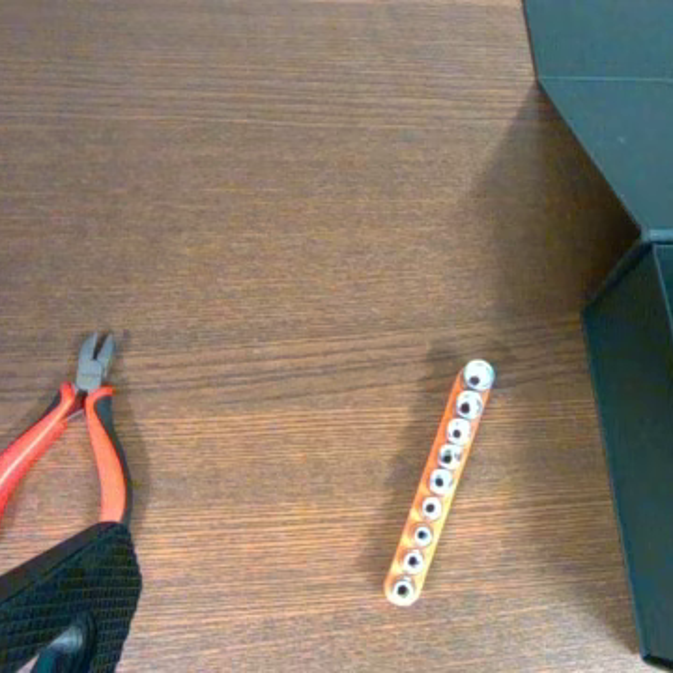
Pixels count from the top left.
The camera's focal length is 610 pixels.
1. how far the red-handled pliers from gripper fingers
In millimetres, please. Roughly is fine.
252 mm
